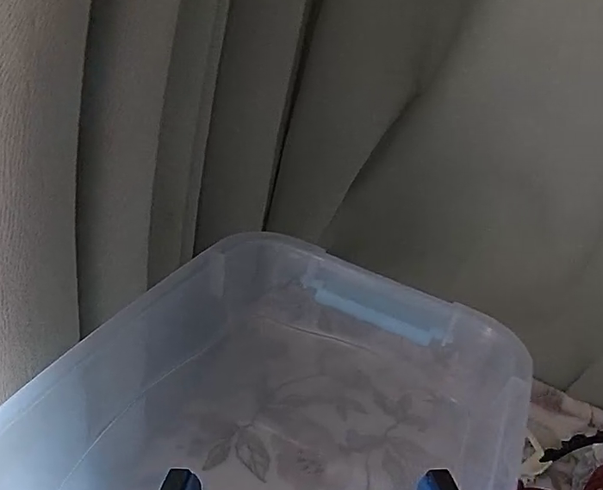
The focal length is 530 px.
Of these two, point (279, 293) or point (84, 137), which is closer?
point (84, 137)

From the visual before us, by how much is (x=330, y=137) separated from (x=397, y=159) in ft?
0.213

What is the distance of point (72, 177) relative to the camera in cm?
23.4

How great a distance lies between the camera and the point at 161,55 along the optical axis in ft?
0.823

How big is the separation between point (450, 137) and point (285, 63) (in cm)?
15.5

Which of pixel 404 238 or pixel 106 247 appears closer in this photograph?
pixel 106 247

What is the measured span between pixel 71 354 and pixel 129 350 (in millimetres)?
43

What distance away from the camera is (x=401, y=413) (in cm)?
45.7

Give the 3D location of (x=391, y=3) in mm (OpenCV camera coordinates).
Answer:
(75, -210, 417)

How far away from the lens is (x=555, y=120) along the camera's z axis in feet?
1.294

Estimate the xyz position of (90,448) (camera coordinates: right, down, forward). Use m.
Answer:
(-0.116, 0.106, 0.256)

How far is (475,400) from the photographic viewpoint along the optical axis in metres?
0.315

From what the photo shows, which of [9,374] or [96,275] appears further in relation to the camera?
[96,275]

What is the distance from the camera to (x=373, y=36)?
0.436 metres

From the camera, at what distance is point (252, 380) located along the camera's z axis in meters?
0.454

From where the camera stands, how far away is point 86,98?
0.239m

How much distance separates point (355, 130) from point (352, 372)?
0.228 m

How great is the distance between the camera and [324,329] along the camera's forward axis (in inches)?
14.25

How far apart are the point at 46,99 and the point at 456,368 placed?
281 millimetres

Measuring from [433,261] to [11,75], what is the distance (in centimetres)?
41.8

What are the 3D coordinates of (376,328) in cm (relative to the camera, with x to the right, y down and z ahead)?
(5.0, 5.5, 34.5)

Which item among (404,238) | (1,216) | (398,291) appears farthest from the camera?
(404,238)

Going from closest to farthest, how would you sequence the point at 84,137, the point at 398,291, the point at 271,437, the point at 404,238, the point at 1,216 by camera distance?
the point at 1,216 → the point at 84,137 → the point at 398,291 → the point at 271,437 → the point at 404,238
